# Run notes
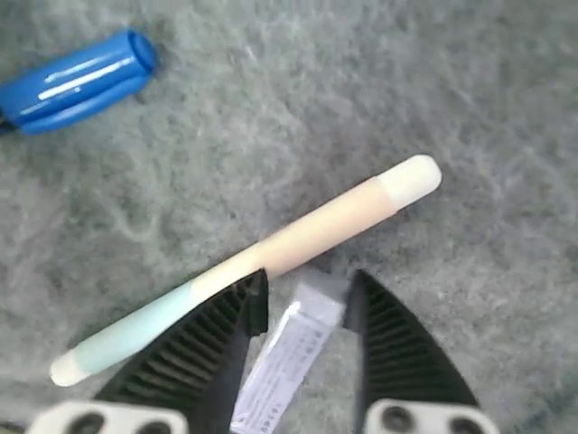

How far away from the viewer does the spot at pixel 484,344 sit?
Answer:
13.6 cm
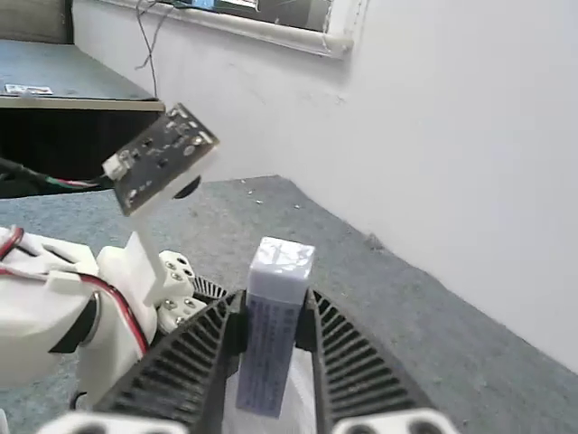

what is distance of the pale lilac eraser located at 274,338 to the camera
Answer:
12.3 cm
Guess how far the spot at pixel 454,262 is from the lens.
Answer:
54.0 cm
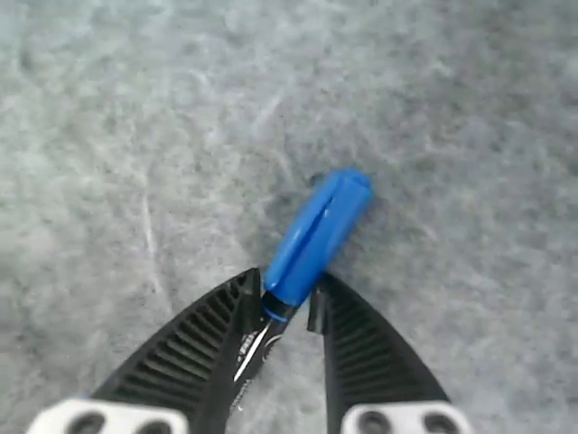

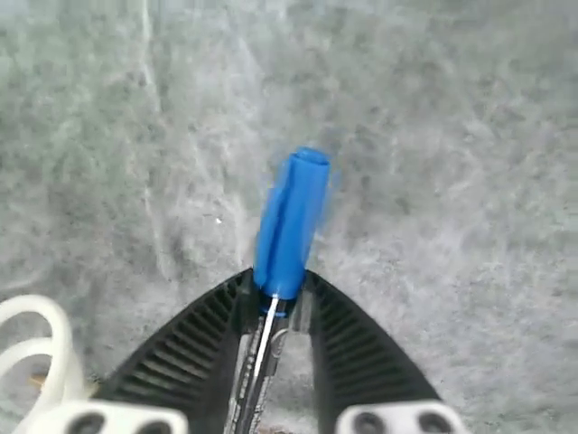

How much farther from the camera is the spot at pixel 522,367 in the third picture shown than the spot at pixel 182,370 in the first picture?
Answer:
2.5 cm
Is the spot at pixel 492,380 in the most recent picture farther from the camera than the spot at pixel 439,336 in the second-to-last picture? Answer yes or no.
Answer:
Yes
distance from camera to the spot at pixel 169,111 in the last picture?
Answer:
12.4 cm
